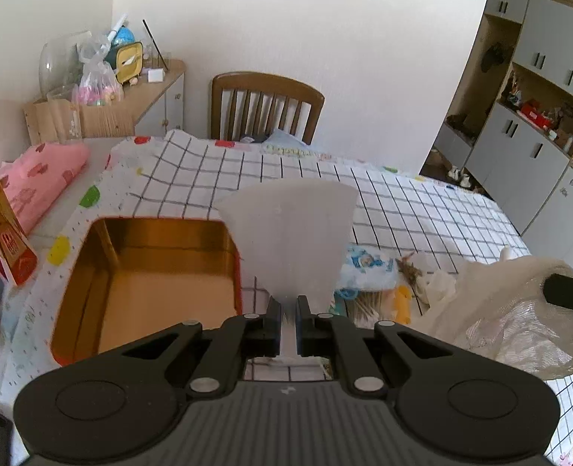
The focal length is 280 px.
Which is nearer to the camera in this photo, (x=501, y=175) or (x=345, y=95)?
(x=345, y=95)

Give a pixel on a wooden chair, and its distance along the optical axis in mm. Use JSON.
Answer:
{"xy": [265, 106], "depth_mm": 1092}

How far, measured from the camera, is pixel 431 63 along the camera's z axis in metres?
1.012

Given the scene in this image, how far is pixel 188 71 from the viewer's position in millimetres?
980

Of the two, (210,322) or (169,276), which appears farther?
(169,276)

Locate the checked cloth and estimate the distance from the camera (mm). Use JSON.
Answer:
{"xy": [421, 207], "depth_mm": 545}

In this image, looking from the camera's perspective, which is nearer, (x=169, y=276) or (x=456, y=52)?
(x=169, y=276)

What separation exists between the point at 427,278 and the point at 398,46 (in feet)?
3.587

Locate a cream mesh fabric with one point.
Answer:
(514, 315)

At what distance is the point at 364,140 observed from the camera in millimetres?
1303

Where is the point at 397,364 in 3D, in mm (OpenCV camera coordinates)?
(32, 37, 70)

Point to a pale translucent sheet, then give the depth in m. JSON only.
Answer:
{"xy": [290, 233], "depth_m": 0.152}

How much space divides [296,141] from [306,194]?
3.229 feet

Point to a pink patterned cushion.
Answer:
(39, 177)

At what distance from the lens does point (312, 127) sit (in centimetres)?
105.1

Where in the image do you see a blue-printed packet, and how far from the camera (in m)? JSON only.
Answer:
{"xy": [368, 265], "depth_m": 0.360}

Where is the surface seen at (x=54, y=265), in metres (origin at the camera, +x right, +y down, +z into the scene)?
(-0.316, 0.044, 0.283)

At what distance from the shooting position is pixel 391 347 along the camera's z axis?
75 mm

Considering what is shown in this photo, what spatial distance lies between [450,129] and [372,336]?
10.598 feet

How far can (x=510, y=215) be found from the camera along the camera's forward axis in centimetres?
183.5

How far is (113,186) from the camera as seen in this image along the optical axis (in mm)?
418

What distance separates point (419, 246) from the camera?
45.3 centimetres

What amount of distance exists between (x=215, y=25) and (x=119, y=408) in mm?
1209
